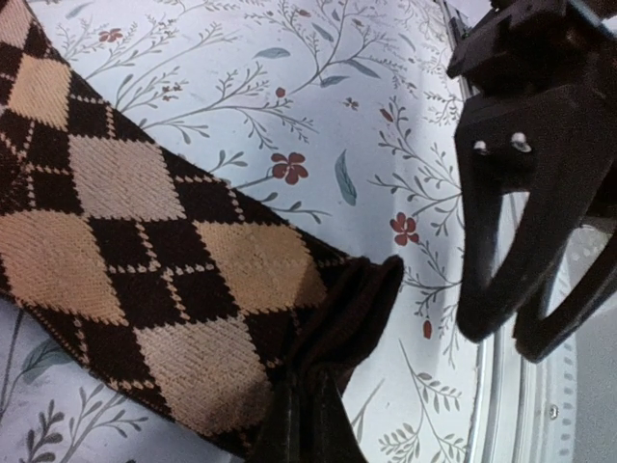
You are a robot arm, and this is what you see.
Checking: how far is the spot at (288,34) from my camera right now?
around 19.1 cm
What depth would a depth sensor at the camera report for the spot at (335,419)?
around 6.9 cm
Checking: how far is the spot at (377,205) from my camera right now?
around 15.4 cm
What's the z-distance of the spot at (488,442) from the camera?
around 12.1 cm
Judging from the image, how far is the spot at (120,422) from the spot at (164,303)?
around 4.1 cm
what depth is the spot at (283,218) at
around 13.0 cm
